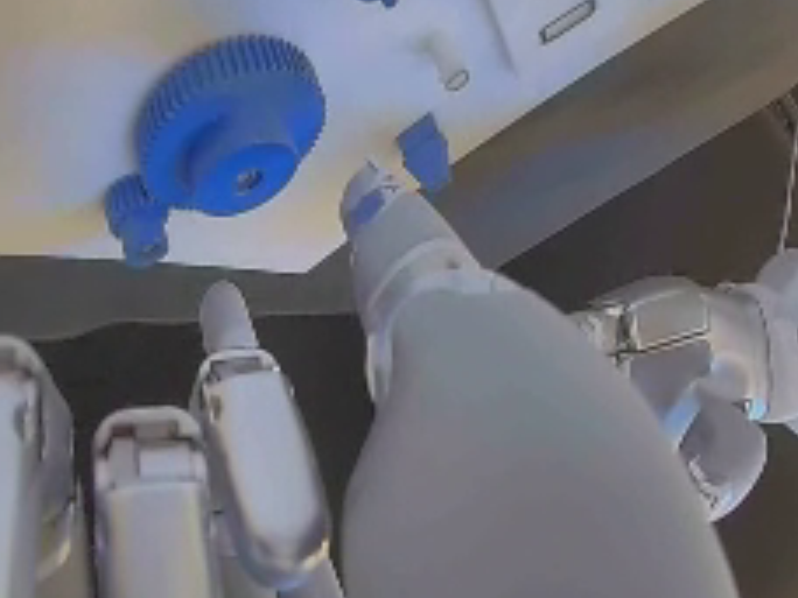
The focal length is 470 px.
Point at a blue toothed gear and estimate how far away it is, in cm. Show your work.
Position in the image: (236, 120)
Edge pixels: (156, 198), (302, 52)
Apparent size = sqrt((302 - 156)^2 + (198 - 52)^2) = 206 px
True size: about 5.7 cm
Distance from the camera = focal length * true size / apparent size = 470 * 5.7 / 206 = 13.0 cm
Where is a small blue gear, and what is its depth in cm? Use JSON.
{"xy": [134, 215], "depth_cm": 14.1}
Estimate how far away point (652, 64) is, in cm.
23.5
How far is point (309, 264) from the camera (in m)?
0.307
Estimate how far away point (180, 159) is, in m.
0.126
